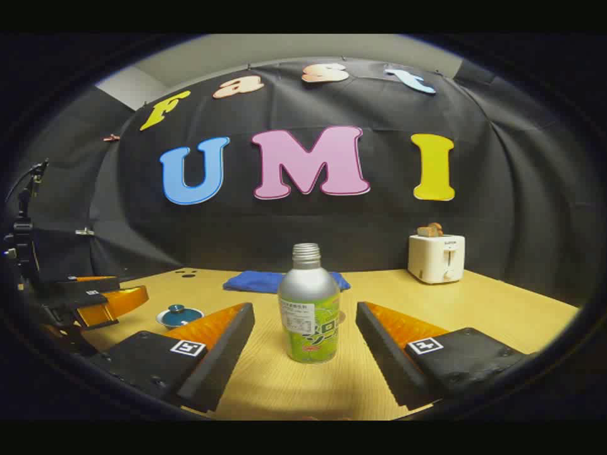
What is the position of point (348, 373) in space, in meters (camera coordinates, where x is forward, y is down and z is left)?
(0.177, 0.201, -0.055)

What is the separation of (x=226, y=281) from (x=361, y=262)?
465mm

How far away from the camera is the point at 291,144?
0.604m

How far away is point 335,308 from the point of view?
7.37 inches

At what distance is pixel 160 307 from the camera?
0.365 metres

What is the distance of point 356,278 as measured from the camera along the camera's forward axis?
24.16 inches

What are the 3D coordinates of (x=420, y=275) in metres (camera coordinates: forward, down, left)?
(0.499, 0.156, -0.341)

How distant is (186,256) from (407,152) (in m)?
0.922

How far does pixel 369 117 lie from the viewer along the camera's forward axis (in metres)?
0.569

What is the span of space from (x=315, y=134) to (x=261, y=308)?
59.9 centimetres

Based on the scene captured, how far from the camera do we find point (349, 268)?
2.237 feet

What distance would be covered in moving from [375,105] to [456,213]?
0.530 meters

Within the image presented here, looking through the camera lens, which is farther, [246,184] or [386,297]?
[246,184]

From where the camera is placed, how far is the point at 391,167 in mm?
591

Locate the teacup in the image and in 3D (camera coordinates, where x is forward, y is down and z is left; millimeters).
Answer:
[179, 315], at (218, 139, 176)

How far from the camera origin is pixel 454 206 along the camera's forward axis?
575mm

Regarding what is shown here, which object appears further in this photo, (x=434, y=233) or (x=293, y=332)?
(x=434, y=233)

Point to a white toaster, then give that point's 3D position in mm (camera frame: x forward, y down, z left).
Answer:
(436, 256), at (442, 86, -353)

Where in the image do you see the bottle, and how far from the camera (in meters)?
(308, 284), 0.180 meters

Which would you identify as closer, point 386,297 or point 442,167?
point 386,297
